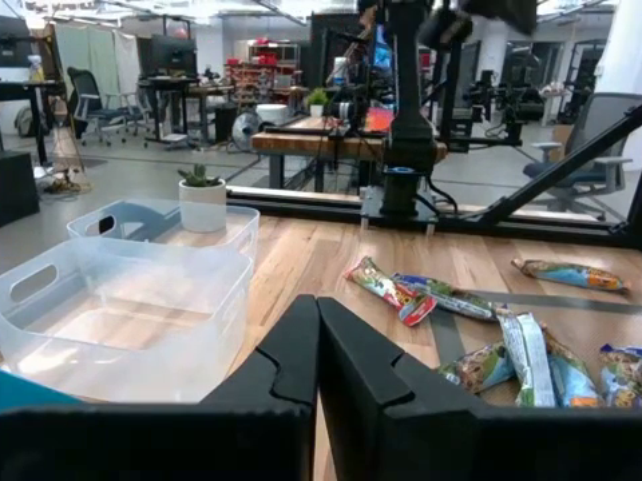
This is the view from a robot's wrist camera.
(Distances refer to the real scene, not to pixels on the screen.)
What is the Euclidean distance between point x=282, y=72 and point x=562, y=352? Write numbers in words.
Answer: four thousand two hundred nine millimetres
What is the depth value of point x=562, y=352? Write numbers in words.
Answer: three hundred eighty-seven millimetres
What is the distance between the camera and point x=38, y=315? Write numbers in words.
Answer: three hundred ninety-seven millimetres
How much more distant than point x=224, y=257 is point x=282, y=72? Write numbers in words.
Answer: three thousand seven hundred forty-six millimetres
depth of point x=272, y=234
Write numbers in words.
Answer: seven hundred four millimetres
Of the two, point x=331, y=364 and point x=125, y=66, which is closest to the camera?
Answer: point x=331, y=364
